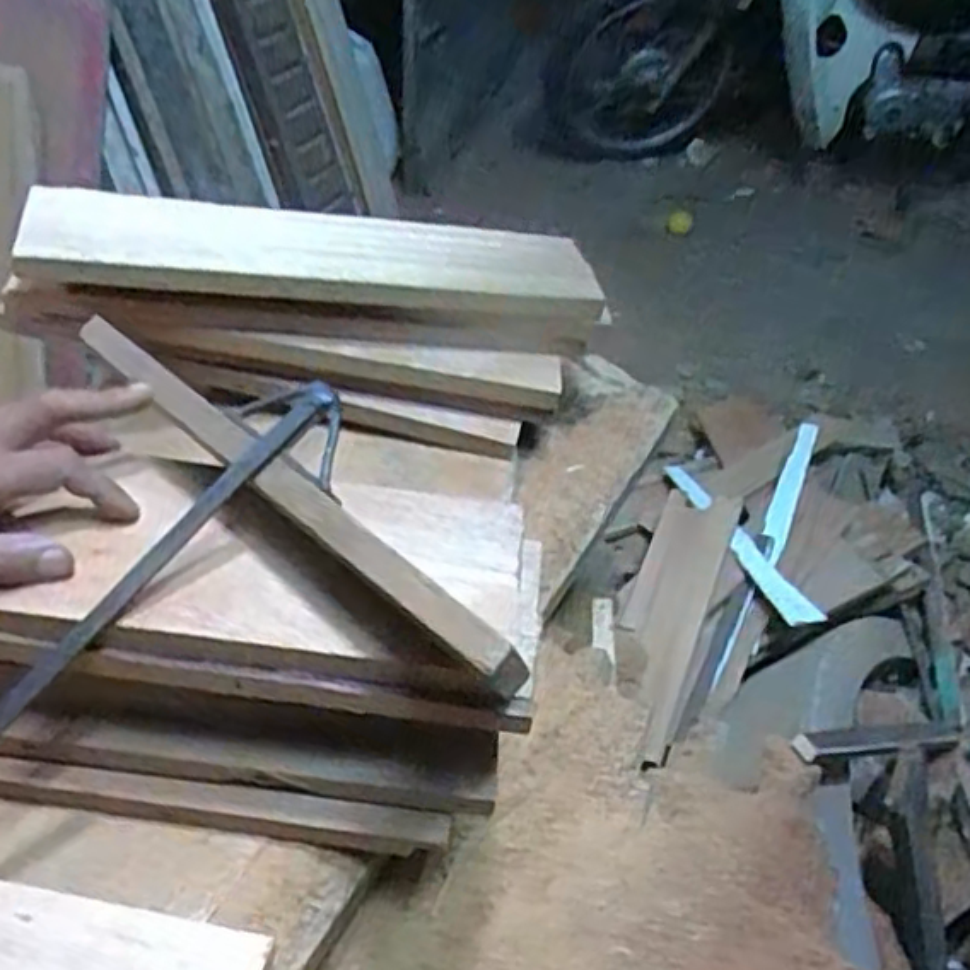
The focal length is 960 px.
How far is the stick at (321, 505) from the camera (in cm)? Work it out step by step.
Edge pixels: (89, 318), (522, 686)
Actual size ≈ 27.8 cm
Apparent size = √((522 − 89)² + (686 − 318)²) = 568 px
Depth = focal length × actual size ÷ apparent size = 960 × 27.8 ÷ 568 = 47.0 cm
